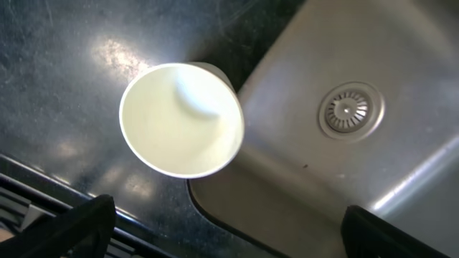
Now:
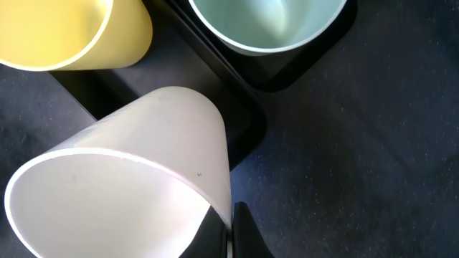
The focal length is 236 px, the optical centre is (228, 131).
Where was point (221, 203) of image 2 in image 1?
moved
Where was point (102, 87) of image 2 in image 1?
out of view
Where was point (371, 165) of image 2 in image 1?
out of view
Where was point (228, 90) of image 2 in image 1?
out of view
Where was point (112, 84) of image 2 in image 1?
out of view
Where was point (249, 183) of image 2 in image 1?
out of view
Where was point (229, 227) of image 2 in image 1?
on the gripper
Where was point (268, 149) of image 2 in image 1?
out of view
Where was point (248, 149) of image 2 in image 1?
out of view
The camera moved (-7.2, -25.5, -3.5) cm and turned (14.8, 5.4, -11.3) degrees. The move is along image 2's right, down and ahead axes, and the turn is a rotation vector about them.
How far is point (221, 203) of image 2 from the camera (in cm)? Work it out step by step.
Match in image 1: it moved, so can't triangulate
Estimated depth ~ 7.9 cm
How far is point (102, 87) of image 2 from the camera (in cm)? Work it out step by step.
Match in image 1: out of view, so can't triangulate
Estimated depth ~ 19.5 cm
